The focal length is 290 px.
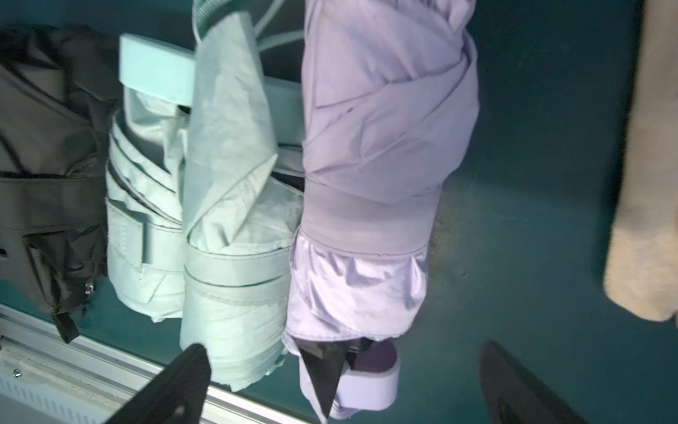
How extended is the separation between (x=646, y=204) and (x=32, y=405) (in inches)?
22.65

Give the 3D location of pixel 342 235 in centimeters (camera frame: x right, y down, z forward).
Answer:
(0.1, 0.8, 11.6)

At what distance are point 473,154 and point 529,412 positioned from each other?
0.358 feet

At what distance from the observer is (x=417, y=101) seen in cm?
9.8

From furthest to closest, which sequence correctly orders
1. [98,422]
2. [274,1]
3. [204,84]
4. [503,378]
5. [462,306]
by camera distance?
[98,422]
[462,306]
[274,1]
[204,84]
[503,378]

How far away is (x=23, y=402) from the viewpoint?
1.142ft

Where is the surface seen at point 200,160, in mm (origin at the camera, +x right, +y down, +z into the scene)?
(-60, -21, 127)

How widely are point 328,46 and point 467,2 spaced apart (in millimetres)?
46

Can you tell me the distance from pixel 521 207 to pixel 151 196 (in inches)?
7.75

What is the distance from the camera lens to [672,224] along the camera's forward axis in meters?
0.137

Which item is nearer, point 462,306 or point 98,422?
point 462,306

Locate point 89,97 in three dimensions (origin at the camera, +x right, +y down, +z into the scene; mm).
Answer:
(-128, -55, 149)

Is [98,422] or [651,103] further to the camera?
[98,422]

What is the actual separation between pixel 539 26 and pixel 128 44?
0.192 meters

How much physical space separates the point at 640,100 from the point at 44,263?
31.9 centimetres

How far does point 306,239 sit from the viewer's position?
0.402 feet

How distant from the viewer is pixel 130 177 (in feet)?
0.517

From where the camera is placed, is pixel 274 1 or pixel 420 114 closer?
pixel 420 114

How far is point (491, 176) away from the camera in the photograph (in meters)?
0.153

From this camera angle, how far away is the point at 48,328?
29.4cm

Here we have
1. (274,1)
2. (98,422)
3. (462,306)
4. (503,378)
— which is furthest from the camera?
(98,422)

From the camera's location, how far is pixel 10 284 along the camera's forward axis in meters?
0.292

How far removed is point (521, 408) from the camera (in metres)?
0.078
